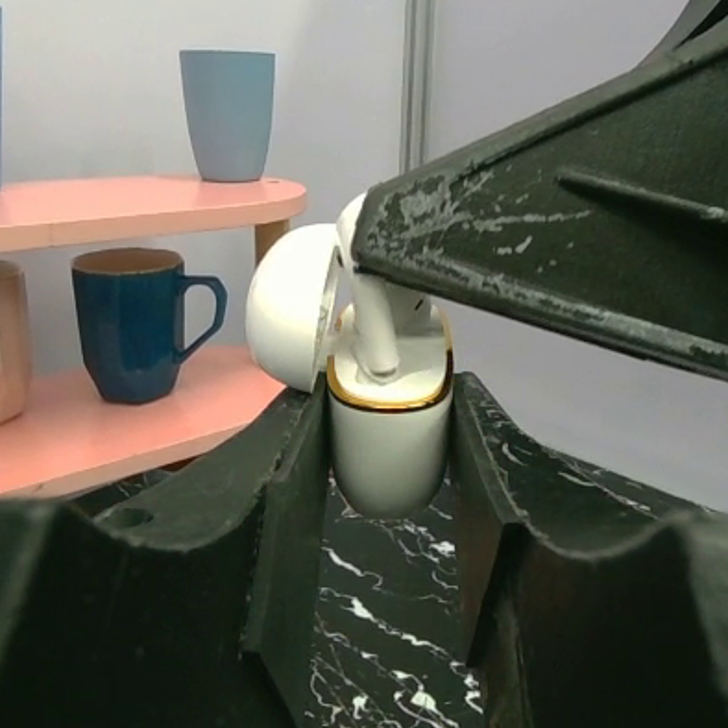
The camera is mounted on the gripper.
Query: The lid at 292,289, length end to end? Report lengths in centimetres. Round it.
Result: 3
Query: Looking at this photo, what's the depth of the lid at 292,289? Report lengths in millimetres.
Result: 121
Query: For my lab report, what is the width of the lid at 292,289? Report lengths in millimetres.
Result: 15
